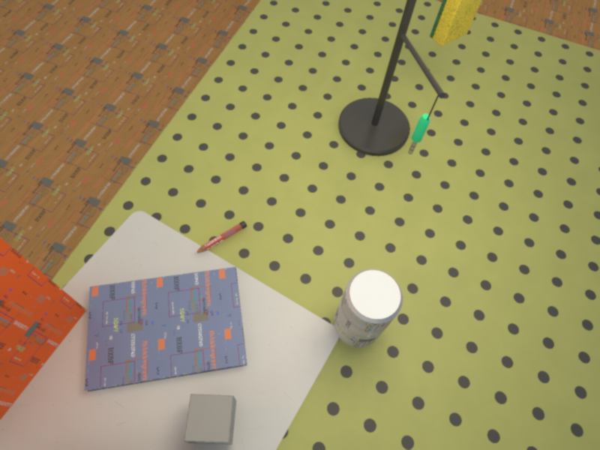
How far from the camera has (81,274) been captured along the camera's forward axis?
2.051ft

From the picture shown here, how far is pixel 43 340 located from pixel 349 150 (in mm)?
525

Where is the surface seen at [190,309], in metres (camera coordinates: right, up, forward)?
(-0.148, -0.113, 0.598)

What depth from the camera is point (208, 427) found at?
0.498m

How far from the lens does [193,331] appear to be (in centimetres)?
58.5

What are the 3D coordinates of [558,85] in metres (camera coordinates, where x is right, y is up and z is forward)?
(0.500, 0.269, 0.862)

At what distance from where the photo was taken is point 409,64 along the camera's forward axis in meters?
0.868

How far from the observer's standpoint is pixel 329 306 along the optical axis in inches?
24.66

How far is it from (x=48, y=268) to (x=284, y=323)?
3.604 ft

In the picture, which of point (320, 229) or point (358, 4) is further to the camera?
point (358, 4)

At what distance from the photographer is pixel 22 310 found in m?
0.482

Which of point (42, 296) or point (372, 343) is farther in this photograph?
point (372, 343)

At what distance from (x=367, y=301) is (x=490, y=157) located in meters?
0.421

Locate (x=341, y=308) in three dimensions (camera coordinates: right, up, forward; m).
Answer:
(0.050, -0.101, 0.540)

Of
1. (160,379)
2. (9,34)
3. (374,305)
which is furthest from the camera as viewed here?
(9,34)

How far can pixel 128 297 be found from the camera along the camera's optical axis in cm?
60.1

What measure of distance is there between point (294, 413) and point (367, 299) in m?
0.180

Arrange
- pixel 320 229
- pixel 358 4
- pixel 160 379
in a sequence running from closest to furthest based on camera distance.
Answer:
pixel 160 379 → pixel 320 229 → pixel 358 4

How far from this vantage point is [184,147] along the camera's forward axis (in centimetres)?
74.3

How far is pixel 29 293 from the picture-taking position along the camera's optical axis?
0.481 meters

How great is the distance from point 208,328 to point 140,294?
106 mm

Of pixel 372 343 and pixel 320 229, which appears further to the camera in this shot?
pixel 320 229

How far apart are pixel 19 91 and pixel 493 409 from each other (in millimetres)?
1923
